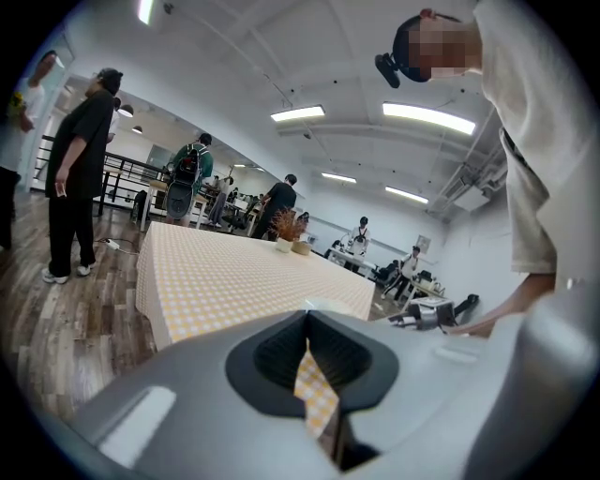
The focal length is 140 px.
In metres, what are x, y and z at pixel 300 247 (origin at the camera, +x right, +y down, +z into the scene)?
(-0.019, 0.057, 1.078)

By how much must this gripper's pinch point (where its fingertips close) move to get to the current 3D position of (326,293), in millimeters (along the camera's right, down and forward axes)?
(85, 159, 419)

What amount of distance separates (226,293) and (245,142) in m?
4.188

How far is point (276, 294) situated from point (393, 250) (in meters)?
5.352

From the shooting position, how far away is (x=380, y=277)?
4496 mm

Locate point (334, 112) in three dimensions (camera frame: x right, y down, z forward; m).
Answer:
(0.699, -2.841, 2.505)

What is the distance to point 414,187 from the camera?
3567 mm

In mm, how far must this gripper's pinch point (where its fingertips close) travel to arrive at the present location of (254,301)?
259

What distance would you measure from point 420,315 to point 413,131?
11.196 ft

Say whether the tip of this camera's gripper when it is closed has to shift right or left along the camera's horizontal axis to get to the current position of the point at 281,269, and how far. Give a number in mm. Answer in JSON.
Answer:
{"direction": "left", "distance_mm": 101}

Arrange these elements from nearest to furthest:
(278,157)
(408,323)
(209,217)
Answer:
(408,323)
(209,217)
(278,157)

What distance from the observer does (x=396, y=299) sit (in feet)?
11.234

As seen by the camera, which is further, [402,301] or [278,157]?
[278,157]

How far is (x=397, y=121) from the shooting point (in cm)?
195.9

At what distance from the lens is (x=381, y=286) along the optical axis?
14.213ft

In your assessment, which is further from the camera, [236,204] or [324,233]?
[324,233]

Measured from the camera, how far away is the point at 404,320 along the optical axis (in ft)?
0.655

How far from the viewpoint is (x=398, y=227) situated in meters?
4.461

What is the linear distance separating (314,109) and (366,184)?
369.0cm

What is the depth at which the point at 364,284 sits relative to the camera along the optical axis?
916 millimetres

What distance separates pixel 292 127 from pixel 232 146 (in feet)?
5.707

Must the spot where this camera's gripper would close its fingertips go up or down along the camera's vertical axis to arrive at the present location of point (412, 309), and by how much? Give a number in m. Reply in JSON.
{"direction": "down", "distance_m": 0.080}

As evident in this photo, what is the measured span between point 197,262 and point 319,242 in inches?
216.21

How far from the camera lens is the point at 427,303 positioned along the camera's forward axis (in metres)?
0.210

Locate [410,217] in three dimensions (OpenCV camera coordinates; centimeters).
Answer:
(378.8, -76.9, 428.8)

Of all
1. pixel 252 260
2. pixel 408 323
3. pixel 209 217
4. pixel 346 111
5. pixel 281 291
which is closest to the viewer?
pixel 408 323

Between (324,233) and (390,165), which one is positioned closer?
(390,165)
